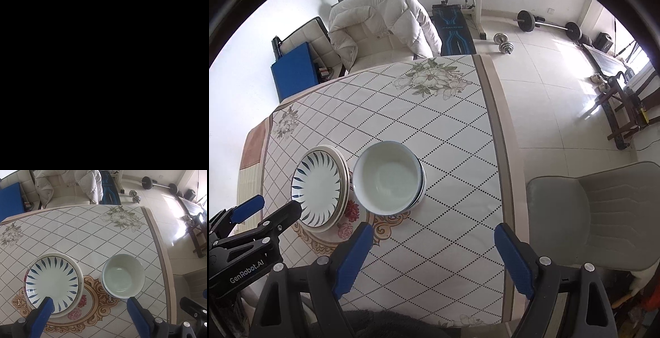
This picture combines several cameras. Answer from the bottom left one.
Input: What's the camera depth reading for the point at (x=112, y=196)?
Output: 53.9 inches.
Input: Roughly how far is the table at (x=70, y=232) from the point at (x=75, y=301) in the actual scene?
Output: 10.2 inches.
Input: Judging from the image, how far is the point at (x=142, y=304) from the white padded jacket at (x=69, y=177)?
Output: 39.3 inches.
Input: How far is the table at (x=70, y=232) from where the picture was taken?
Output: 16.1 inches.
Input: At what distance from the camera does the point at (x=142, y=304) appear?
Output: 13.2 inches.
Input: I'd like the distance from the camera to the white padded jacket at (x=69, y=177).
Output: 28.4 inches.
